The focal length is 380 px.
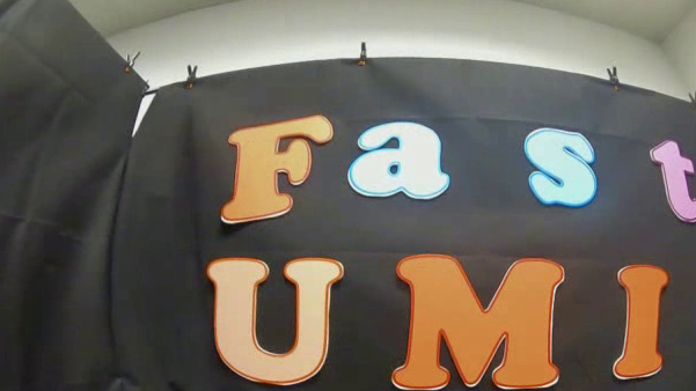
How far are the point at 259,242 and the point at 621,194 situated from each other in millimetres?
858

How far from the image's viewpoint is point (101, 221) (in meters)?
0.76

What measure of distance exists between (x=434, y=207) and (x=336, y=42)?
93.9 centimetres

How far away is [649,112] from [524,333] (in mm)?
882

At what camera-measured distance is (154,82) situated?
1.36 meters

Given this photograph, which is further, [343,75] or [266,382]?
[343,75]

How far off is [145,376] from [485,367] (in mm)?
754

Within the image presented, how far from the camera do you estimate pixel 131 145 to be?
0.95m

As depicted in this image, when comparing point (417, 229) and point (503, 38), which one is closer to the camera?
point (417, 229)

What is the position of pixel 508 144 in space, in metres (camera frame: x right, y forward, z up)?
(0.377, 0.830, 0.158)

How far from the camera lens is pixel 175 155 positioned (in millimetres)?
966

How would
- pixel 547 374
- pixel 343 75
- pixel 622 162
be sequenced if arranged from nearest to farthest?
pixel 547 374 → pixel 622 162 → pixel 343 75

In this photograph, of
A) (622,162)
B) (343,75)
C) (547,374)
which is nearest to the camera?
(547,374)

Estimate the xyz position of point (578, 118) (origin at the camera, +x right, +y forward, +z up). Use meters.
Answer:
(0.600, 0.849, 0.278)

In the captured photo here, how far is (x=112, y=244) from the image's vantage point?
30.08 inches

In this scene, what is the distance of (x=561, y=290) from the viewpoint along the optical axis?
0.65 m

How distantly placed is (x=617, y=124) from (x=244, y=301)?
3.605ft

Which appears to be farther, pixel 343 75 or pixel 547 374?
pixel 343 75

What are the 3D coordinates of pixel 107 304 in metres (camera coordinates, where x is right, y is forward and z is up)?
(-0.559, 0.684, -0.239)

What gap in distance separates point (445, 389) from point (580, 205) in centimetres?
55.0

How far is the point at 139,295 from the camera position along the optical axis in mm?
745

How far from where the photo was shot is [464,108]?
35.82 inches

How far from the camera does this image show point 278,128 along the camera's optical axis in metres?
0.97
